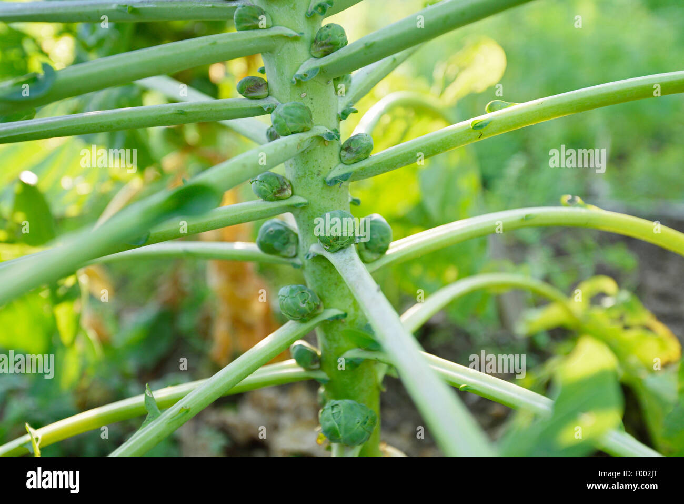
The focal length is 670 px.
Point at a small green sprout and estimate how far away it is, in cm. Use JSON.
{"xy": [346, 422], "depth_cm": 34.8}
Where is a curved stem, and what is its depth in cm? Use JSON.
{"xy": [515, 398], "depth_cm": 31.1}
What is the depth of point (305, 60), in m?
0.33
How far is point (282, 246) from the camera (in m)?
0.37
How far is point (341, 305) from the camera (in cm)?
36.8
